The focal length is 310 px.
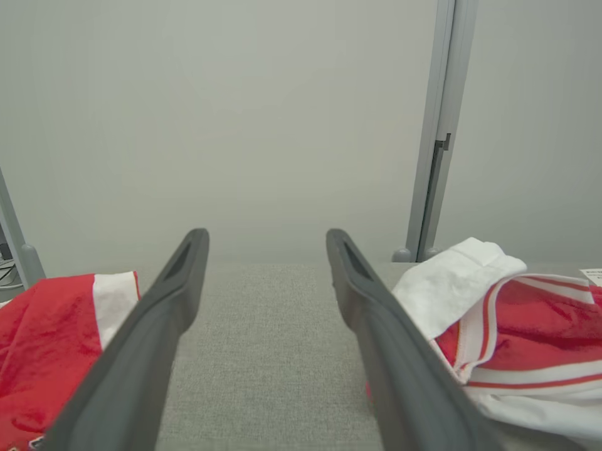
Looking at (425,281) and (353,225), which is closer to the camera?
(425,281)

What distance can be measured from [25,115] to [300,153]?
62.3 centimetres

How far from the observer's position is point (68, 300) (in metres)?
0.23

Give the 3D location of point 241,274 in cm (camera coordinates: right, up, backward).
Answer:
(-8.1, -6.7, -41.3)

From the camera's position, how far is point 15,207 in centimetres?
71.0

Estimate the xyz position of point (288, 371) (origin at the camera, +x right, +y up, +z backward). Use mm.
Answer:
(-11, -123, -259)

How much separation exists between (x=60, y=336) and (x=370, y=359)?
257 mm

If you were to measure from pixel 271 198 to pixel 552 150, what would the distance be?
23.22 inches

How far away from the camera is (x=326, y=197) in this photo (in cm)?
68.9

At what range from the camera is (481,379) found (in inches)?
8.76

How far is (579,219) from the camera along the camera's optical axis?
0.70 m

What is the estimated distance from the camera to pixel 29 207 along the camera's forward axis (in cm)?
70.9

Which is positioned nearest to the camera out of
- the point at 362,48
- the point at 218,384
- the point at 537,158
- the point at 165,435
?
the point at 165,435

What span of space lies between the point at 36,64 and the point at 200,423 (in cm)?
76.8

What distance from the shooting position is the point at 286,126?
629 mm

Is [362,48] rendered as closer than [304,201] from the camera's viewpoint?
Yes

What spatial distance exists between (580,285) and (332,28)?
54.6 centimetres

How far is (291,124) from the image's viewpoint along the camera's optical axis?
627mm

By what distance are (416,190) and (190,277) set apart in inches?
26.46

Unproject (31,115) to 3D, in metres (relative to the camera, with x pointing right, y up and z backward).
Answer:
(-0.601, 0.246, -0.616)

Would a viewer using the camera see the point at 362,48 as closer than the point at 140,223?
Yes

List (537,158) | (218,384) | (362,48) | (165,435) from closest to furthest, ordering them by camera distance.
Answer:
(165,435), (218,384), (362,48), (537,158)

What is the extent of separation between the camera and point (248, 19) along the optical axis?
55.0 centimetres
